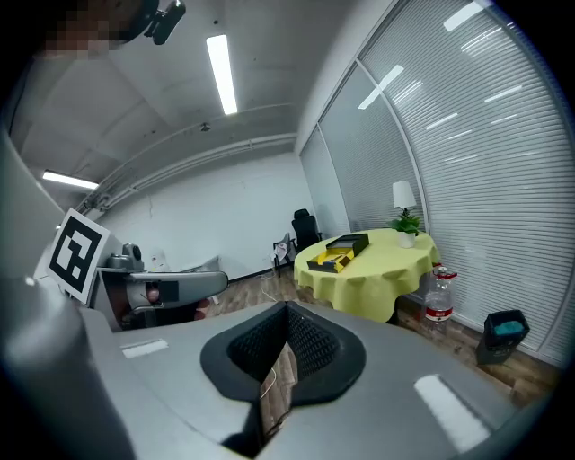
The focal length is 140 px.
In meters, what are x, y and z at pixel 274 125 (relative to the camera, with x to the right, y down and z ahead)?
(-0.300, -2.414, 2.625)

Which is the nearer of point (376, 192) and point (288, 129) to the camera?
point (376, 192)

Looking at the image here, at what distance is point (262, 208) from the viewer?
295.2 cm

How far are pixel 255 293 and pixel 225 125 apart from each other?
340.8 centimetres

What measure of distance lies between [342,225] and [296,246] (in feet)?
3.972

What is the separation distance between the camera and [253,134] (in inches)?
102.73

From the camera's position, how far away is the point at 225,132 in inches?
98.71

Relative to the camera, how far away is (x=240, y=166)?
2854 millimetres

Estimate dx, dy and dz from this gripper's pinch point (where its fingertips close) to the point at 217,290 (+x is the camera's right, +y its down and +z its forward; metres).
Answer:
(-0.073, 0.015, 0.032)

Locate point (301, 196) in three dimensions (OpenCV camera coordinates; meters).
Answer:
(0.315, -0.803, 3.044)

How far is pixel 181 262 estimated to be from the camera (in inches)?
105.32

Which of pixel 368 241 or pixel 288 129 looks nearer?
pixel 368 241

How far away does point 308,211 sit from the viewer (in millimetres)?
3060

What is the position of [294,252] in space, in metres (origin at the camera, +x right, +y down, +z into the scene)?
(0.149, 0.491, 3.052)

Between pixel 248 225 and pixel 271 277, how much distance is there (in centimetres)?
122.5

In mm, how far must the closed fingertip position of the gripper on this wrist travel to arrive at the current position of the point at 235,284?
3079

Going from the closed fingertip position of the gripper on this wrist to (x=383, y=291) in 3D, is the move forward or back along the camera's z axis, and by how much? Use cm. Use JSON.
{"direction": "forward", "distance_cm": 37.7}

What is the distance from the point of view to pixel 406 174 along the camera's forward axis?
0.849 metres

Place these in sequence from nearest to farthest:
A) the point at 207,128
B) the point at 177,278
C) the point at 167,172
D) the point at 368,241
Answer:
the point at 177,278
the point at 368,241
the point at 207,128
the point at 167,172

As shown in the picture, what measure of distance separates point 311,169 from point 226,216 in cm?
203.9

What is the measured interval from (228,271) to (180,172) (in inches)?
96.89

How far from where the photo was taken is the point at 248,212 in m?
2.912

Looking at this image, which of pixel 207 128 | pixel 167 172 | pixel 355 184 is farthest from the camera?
pixel 167 172

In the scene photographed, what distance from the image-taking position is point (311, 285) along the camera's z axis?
2.443 feet

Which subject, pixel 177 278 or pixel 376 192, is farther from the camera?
pixel 376 192

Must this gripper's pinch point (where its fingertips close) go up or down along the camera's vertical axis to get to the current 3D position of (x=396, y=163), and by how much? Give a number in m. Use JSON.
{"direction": "up", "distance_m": 0.634}

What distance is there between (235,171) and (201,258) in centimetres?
213.4
